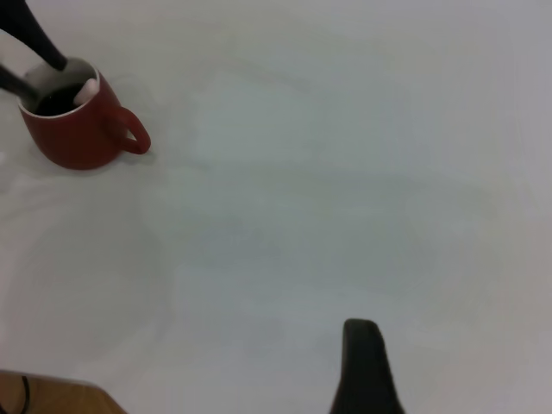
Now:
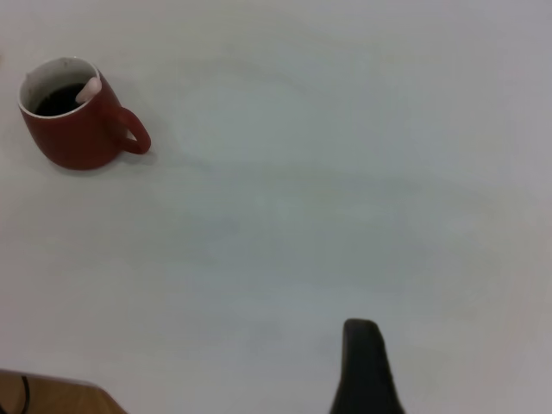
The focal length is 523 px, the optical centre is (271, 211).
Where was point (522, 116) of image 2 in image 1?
[522, 116]
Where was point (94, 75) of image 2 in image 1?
[93, 75]
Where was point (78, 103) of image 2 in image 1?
[76, 103]
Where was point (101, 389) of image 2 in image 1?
[100, 389]
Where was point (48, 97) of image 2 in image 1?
[48, 96]
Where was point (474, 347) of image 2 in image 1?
[474, 346]
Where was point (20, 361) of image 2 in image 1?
[19, 361]
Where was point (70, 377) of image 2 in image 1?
[69, 377]
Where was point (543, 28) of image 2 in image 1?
[543, 27]
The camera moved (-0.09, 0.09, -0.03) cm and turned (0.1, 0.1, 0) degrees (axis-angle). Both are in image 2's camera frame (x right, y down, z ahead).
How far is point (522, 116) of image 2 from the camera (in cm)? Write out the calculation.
Same point in image 1: (522, 116)
Lens distortion: small
Without the rotation = (522, 116) rotated by (-0.1, -0.1, 0) degrees = (521, 117)
Disparity in x = 521 - 522 = -1 px, too small to triangulate
Depth ≈ 61.9 cm
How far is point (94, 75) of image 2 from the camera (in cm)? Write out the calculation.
Same point in image 1: (93, 75)
Lens distortion: small
Without the rotation = (93, 75) rotated by (-0.1, -0.1, 0) degrees = (92, 76)
Disparity in x = 92 - 94 = -2 px, too small to triangulate
Depth ≈ 52.9 cm
